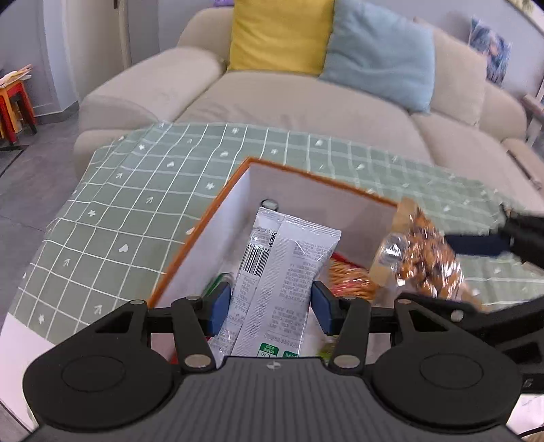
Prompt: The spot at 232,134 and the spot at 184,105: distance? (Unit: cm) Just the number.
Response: 24

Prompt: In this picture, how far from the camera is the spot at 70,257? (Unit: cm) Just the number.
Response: 29

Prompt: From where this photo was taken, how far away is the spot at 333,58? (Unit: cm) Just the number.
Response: 76

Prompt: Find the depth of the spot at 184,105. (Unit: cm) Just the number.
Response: 63

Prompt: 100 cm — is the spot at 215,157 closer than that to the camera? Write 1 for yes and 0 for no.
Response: 1

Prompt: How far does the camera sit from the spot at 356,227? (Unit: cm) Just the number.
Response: 30

